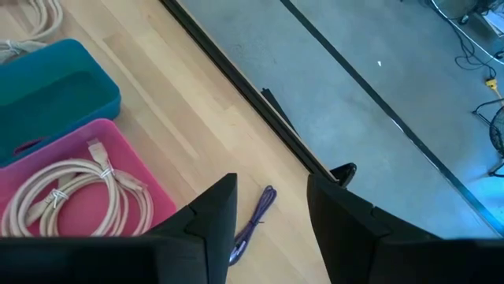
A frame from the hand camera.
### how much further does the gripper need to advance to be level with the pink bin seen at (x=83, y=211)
21.9 centimetres

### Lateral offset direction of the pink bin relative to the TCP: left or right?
left

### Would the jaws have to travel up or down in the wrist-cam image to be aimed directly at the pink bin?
down

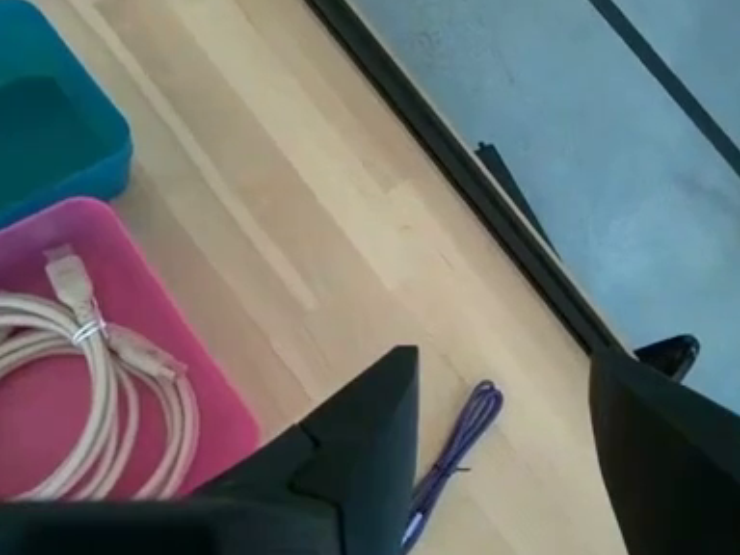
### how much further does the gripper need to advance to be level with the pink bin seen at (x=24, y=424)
21.9 centimetres

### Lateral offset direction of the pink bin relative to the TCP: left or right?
left

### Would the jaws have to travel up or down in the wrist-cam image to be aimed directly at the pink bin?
down

